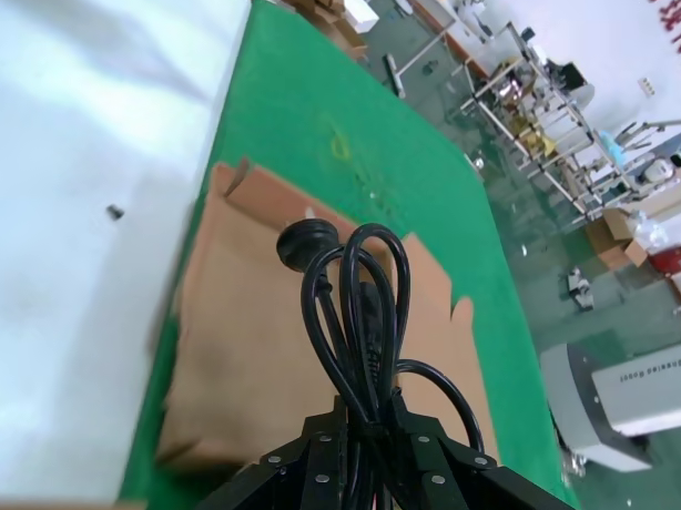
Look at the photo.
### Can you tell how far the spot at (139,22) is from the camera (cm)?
47.2 centimetres

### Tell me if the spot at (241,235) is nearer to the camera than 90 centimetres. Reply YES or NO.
YES

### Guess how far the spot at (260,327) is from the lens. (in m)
0.377 metres

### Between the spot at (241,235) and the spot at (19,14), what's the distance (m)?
0.270 metres

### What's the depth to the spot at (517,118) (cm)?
474.3 centimetres

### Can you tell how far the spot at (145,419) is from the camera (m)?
0.281 metres

